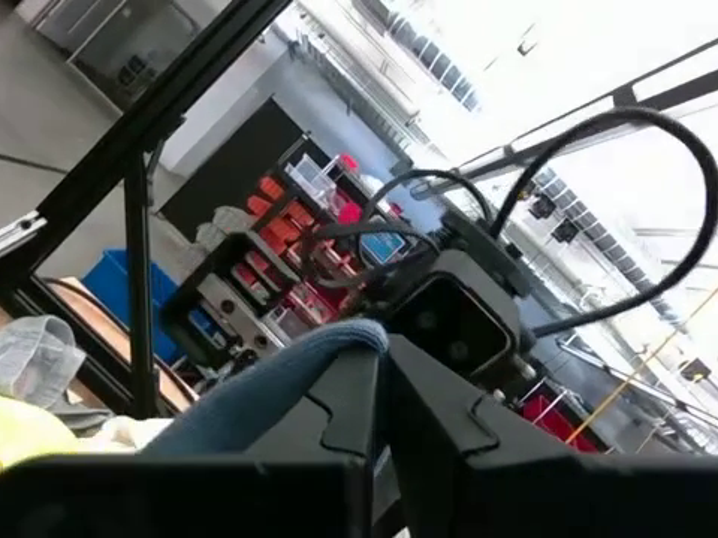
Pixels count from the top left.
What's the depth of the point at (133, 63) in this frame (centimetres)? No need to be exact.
466cm.
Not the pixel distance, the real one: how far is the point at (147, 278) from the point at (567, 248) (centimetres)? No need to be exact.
445cm.
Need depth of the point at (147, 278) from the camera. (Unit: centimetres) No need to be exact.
54cm.
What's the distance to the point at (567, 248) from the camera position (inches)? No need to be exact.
176in.
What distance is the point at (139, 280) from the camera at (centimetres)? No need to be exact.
53cm.
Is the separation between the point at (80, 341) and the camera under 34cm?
No.
